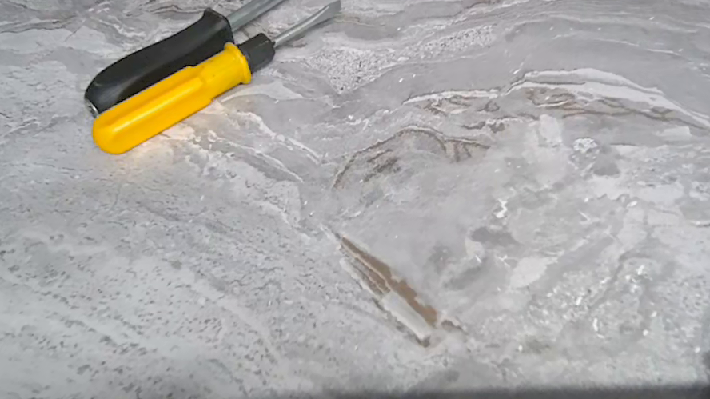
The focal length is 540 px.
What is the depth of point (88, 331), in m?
0.18
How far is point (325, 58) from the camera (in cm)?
26.8
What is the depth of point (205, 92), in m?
0.24
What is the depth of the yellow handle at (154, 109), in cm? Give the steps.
Physical size ≈ 7.5 cm
Edges: (95, 142), (246, 58)
Size in the image = √((246 - 95)² + (142 - 58)²) = 173 px
Distance from the camera = focal length · physical size / size in the image = 540 · 7.5 / 173 = 23.4 cm
